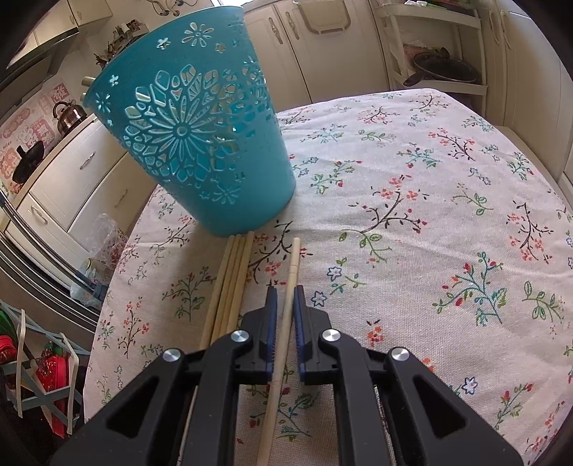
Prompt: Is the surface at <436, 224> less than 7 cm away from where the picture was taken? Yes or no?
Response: no

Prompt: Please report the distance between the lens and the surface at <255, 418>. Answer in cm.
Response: 9.0 cm

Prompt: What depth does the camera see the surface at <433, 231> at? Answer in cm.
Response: 12.1 cm

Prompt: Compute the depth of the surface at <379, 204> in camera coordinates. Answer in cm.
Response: 15.0 cm

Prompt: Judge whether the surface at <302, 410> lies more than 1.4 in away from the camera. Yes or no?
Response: yes

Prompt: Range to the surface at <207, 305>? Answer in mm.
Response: 147 mm

